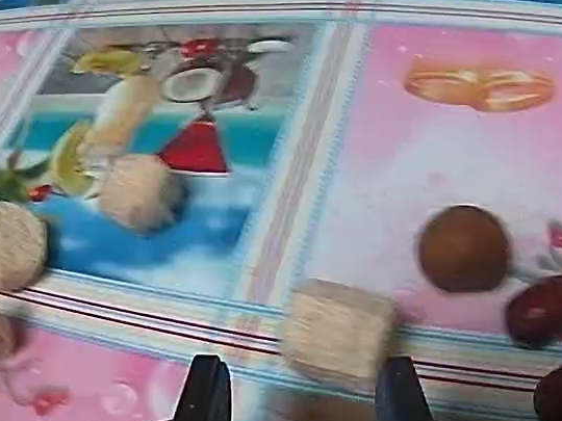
Q: Please say whether the brown round fruit at x=463, y=247 appears left or right of the pale cube at x=338, y=335 in the photo.
A: right
Q: Does the brown round fruit at x=463, y=247 have a width larger than 5 cm? True or false?
A: false
Q: On the screen, which way vertically is the brown round fruit at x=463, y=247 from the pale cube at x=338, y=335? Up or down?
A: up
